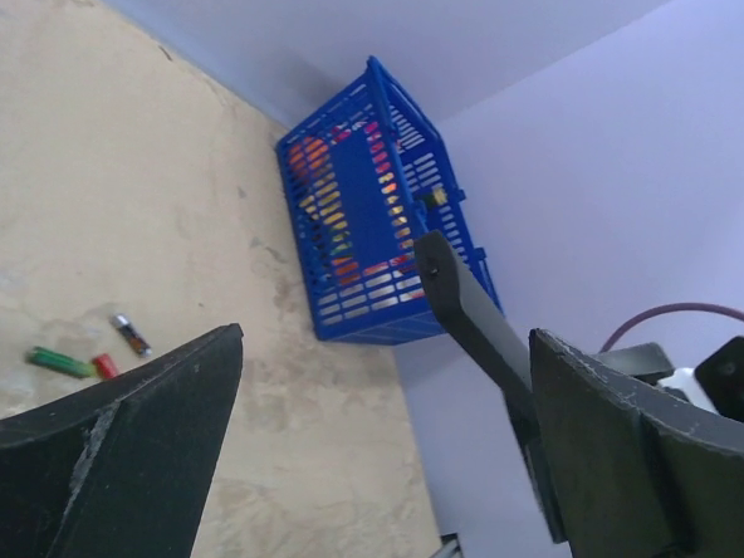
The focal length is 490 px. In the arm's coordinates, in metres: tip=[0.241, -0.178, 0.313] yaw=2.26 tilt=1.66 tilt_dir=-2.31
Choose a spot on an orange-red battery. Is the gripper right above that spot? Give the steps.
Orange-red battery: pixel (104, 365)
Where the gripper would land: (383, 342)
Error right in the picture ≈ 0.050 m (measured in the arm's xy plane; from this camera angle, the point appears left of the landing spot)
Error up in the picture ≈ 0.148 m (measured in the arm's xy plane; from this camera angle, the point appears below the landing spot)
Picture right, in the arm's axes = (cos(yaw), sin(yaw)) = (cos(2.26), sin(2.26)) = (-0.636, 0.772)
Picture up, in the arm's axes = (-sin(yaw), cos(yaw)) = (-0.772, -0.636)
Move = error right × picture right + error up × picture up = 0.050 × (-0.636, 0.772) + 0.148 × (-0.772, -0.636) = (-0.146, -0.056) m
Goal = tip + move = (0.241, -0.178) + (-0.146, -0.056) = (0.095, -0.234) m
Length of the move = √((-0.146)² + (-0.056)²) = 0.156 m
Lined up (within 0.02 m)? 0.156 ≥ 0.02, so no
